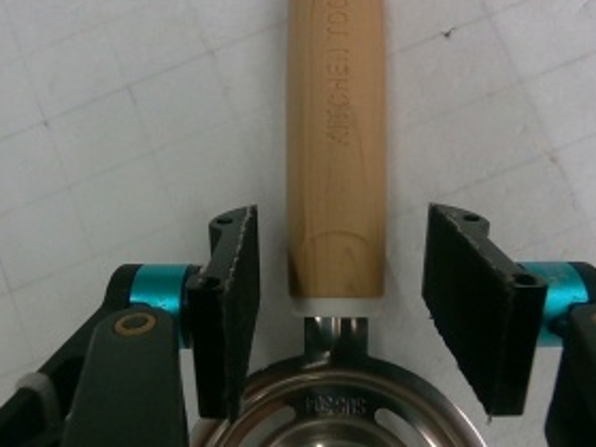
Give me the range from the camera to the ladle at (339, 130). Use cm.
10.4 cm

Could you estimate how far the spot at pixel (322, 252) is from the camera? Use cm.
10.0 cm

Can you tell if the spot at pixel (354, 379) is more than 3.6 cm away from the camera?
yep

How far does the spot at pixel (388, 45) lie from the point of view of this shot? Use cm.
12.1 cm

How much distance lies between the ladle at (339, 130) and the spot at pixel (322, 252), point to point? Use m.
0.028 m

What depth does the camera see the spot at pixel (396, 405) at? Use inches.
3.4 in

